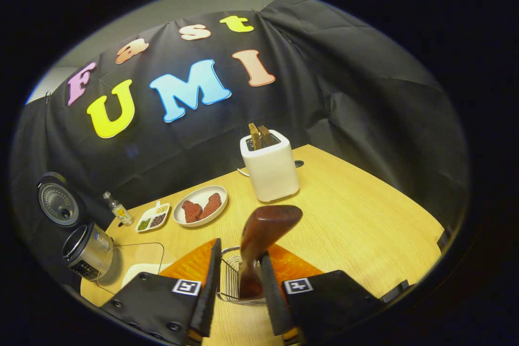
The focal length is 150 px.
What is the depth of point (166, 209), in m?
0.55
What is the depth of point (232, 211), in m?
0.43
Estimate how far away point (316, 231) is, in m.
0.26
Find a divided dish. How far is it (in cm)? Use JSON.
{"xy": [153, 218], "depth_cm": 51.7}
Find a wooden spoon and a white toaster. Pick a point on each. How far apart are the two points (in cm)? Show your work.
Wooden spoon: at (265, 228), depth ≈ 8.5 cm
White toaster: at (270, 166), depth ≈ 34.1 cm
Gap in the image plane ≈ 8.3 cm
Depth gap = 34.1 - 8.5 = 25.6 cm
Total distance = sqrt(gap in the image plane^2 + depth gap^2) = sqrt(8.3^2 + 25.6^2) = 26.9 cm
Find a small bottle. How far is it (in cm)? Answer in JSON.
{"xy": [119, 211], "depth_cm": 51.9}
